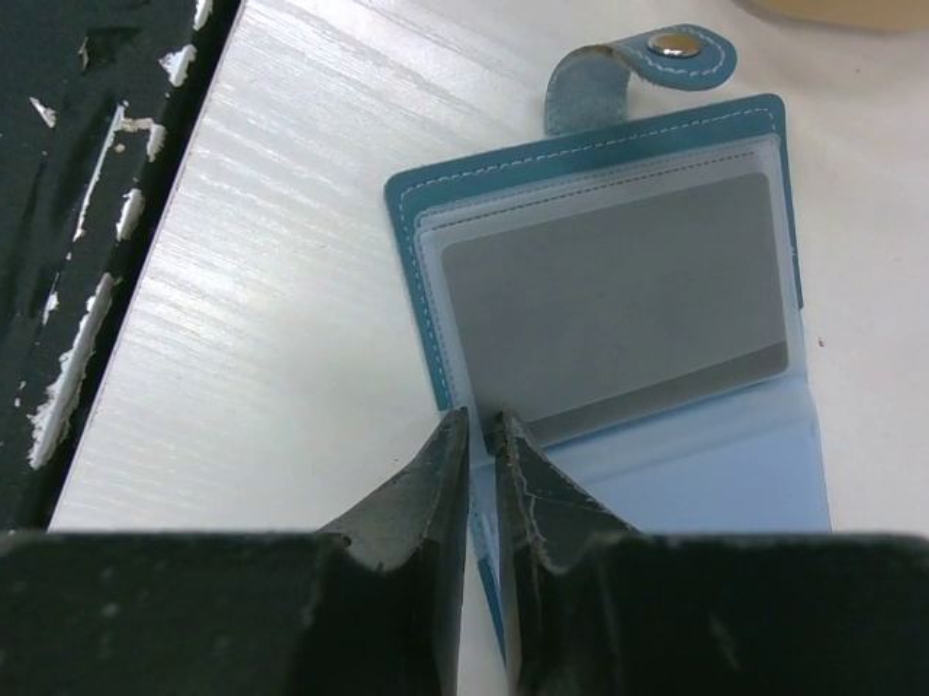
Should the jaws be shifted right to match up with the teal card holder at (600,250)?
Yes
